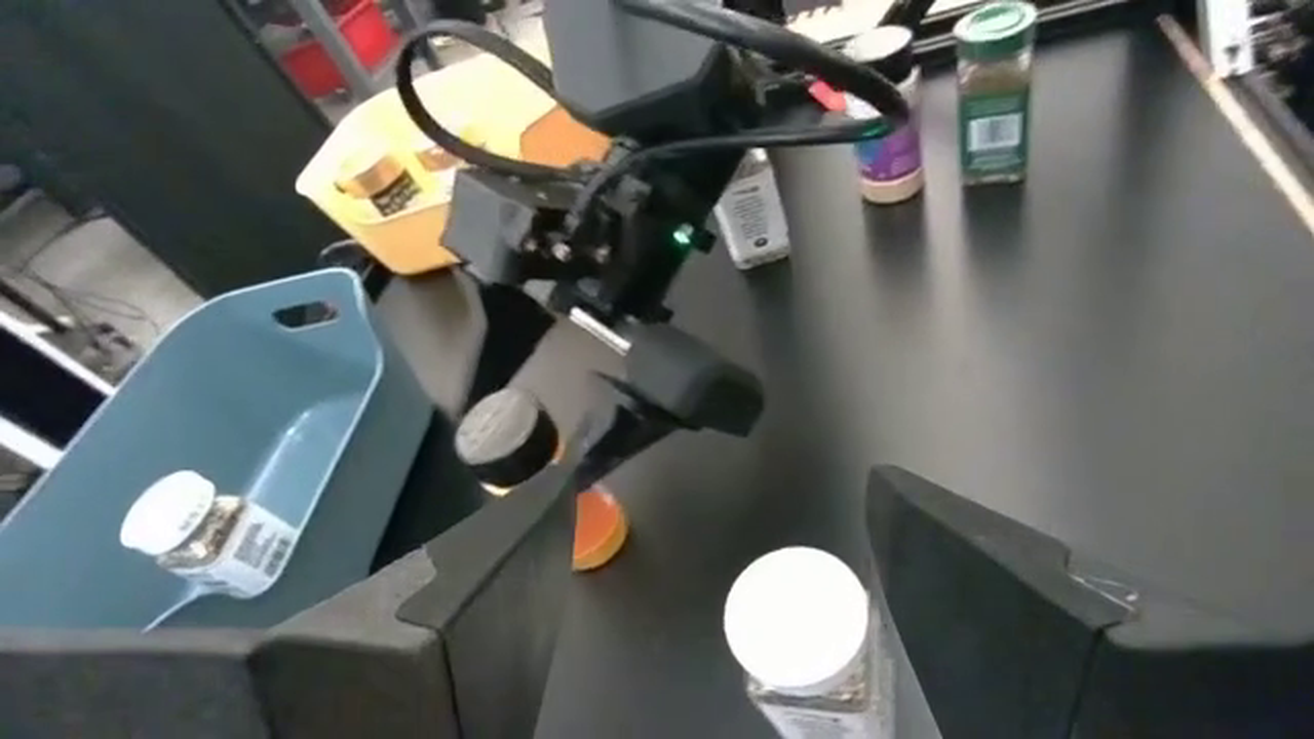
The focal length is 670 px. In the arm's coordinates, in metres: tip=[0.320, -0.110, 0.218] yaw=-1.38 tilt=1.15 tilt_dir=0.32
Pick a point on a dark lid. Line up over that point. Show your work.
Dark lid: at (508, 430)
Where the gripper would land: below the picture
Error right in the picture ~ -0.121 m
Error up in the picture ~ 0.135 m
Picture right, in the arm's axes = (cos(yaw), sin(yaw)) = (cos(-1.38), sin(-1.38)) = (0.190, -0.982)
Picture up, in the arm's axes = (-sin(yaw), cos(yaw)) = (0.982, 0.190)
Move = error right * picture right + error up * picture up = -0.121 * (0.190, -0.982) + 0.135 * (0.982, 0.190) = (0.110, 0.144) m
Target = tip + move = (0.320, -0.110) + (0.110, 0.144) = (0.430, 0.034) m
Length of the move = sqrt(0.110**2 + 0.144**2) = 0.181 m
Lined up before the move (within 0.02 m)? 0.181 >= 0.02, so no
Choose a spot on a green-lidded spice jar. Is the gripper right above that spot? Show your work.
Green-lidded spice jar: at (996, 29)
Where the gripper would land: below the picture
Error right in the picture ~ 0.170 m
Error up in the picture ~ 0.365 m
Picture right, in the arm's axes = (cos(yaw), sin(yaw)) = (cos(-1.38), sin(-1.38)) = (0.190, -0.982)
Picture up, in the arm's axes = (-sin(yaw), cos(yaw)) = (0.982, 0.190)
Move = error right * picture right + error up * picture up = 0.170 * (0.190, -0.982) + 0.365 * (0.982, 0.190) = (0.391, -0.098) m
Target = tip + move = (0.320, -0.110) + (0.391, -0.098) = (0.711, -0.208) m
Length of the move = sqrt(0.391**2 + (-0.098)**2) = 0.403 m
Lined up (within 0.02 m)? 0.403 >= 0.02, so no
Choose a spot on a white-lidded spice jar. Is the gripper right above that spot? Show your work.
White-lidded spice jar: at (216, 540)
Where the gripper would land: below the picture
Error right in the picture ~ -0.320 m
Error up in the picture ~ 0.131 m
Picture right, in the arm's axes = (cos(yaw), sin(yaw)) = (cos(-1.38), sin(-1.38)) = (0.190, -0.982)
Picture up, in the arm's axes = (-sin(yaw), cos(yaw)) = (0.982, 0.190)
Move = error right * picture right + error up * picture up = -0.320 * (0.190, -0.982) + 0.131 * (0.982, 0.190) = (0.068, 0.339) m
Target = tip + move = (0.320, -0.110) + (0.068, 0.339) = (0.388, 0.229) m
Length of the move = sqrt(0.068**2 + 0.339**2) = 0.346 m
Lined up (within 0.02 m)? 0.346 >= 0.02, so no
